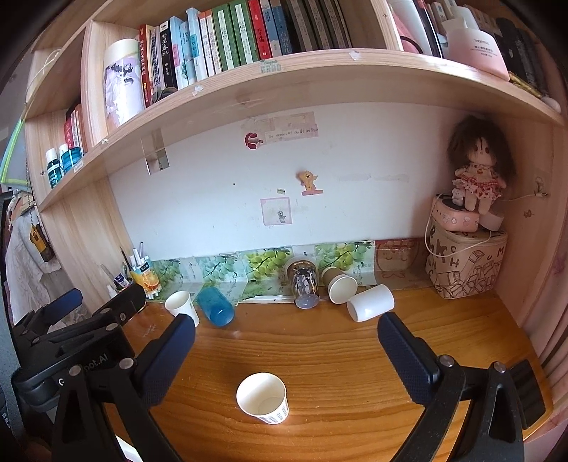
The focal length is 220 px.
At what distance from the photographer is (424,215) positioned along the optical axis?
0.471 m

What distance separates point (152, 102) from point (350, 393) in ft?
1.742

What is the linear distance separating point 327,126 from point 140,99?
1.192 feet

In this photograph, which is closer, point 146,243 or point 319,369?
point 319,369

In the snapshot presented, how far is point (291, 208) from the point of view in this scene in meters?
0.516

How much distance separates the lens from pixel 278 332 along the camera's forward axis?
45.4cm

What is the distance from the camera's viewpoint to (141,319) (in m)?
0.540

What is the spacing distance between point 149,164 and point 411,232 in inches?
28.91

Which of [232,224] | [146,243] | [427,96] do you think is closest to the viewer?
[427,96]

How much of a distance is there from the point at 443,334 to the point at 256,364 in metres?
0.388

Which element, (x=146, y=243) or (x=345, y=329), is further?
(x=146, y=243)

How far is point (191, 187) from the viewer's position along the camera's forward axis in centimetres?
51.7

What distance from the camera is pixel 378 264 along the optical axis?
0.555 metres

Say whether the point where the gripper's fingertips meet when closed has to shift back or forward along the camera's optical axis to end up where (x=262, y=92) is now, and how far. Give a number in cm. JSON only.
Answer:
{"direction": "forward", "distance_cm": 7.7}

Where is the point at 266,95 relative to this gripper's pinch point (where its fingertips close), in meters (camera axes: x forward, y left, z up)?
(0.100, 0.028, 0.235)

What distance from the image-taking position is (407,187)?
446mm

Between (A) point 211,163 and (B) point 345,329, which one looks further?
(A) point 211,163

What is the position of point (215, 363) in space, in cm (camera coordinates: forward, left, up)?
(39.4, 15.0, -23.5)

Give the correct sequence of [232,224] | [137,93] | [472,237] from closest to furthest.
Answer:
[137,93], [472,237], [232,224]

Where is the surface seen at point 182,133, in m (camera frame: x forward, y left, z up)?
(0.356, 0.210, 0.233)

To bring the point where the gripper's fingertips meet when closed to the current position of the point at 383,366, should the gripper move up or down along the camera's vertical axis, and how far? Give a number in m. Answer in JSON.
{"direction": "down", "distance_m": 0.173}

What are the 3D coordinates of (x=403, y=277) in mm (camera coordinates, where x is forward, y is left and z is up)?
(520, -308, -71)

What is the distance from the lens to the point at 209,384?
0.349 m

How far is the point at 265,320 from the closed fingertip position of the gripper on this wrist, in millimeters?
387

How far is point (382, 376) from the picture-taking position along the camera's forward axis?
0.312m

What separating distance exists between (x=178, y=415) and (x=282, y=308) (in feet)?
1.137

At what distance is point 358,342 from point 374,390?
112 millimetres
